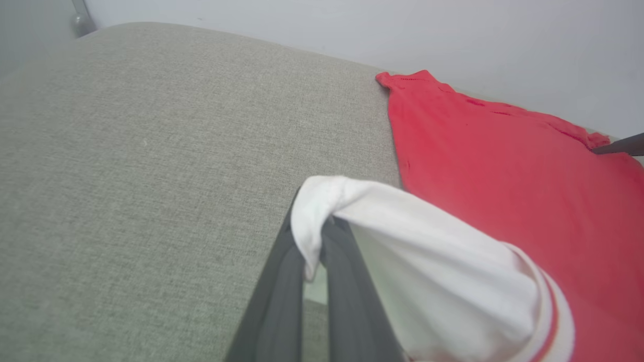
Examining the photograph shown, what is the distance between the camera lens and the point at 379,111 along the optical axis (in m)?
0.273

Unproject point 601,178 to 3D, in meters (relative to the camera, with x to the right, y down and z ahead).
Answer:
(0.309, -0.003, 0.265)

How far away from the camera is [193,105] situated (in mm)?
226

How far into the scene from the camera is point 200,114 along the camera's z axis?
218 millimetres

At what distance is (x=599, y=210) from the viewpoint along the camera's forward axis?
0.227 meters

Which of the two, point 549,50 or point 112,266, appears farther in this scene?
point 549,50

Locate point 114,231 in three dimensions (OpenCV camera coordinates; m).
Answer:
(-0.119, 0.029, 0.145)

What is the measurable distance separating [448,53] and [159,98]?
1.737 ft

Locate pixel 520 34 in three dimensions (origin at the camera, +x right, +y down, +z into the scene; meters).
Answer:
(0.381, -0.283, 0.463)

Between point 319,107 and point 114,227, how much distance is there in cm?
18.9

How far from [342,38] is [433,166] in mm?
415

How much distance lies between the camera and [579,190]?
0.789ft

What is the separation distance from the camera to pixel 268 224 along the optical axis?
164 mm

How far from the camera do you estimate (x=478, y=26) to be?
0.466 meters

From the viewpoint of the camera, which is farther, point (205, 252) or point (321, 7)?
point (321, 7)

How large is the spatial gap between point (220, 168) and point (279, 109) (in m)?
0.088

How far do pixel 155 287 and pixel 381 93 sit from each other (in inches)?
11.25

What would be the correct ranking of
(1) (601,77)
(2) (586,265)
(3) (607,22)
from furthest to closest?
1. (1) (601,77)
2. (3) (607,22)
3. (2) (586,265)

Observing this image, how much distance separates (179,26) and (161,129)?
24.7 cm

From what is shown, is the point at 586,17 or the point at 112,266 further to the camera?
the point at 586,17

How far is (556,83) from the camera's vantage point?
1.694 feet

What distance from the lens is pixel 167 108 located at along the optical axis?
21.7cm

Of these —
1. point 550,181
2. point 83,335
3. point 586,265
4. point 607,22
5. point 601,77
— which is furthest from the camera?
point 601,77
